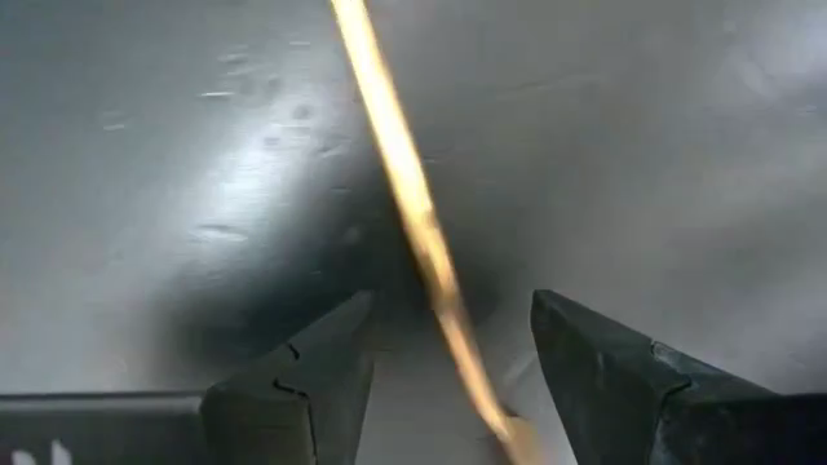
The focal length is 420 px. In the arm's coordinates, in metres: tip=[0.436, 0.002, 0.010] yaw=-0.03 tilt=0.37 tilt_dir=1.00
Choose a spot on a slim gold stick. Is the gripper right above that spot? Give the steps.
Slim gold stick: pixel (397, 149)
Where the gripper would land: (453, 307)
Error right in the picture ≈ -0.015 m
Error up in the picture ≈ 0.042 m
Picture right, in the arm's axes = (cos(yaw), sin(yaw)) = (cos(-0.03), sin(-0.03)) = (1.000, -0.030)
Picture up, in the arm's axes = (-sin(yaw), cos(yaw)) = (0.030, 1.000)
Move = error right × picture right + error up × picture up = -0.015 × (1.000, -0.030) + 0.042 × (0.030, 1.000) = (-0.014, 0.042) m
New position = tip + move = (0.436, 0.002) + (-0.014, 0.042) = (0.422, 0.044) m
Distance to move = √((-0.014)² + 0.042²) = 0.044 m
Lined up (within 0.02 m)? 0.044 ≥ 0.02, so no
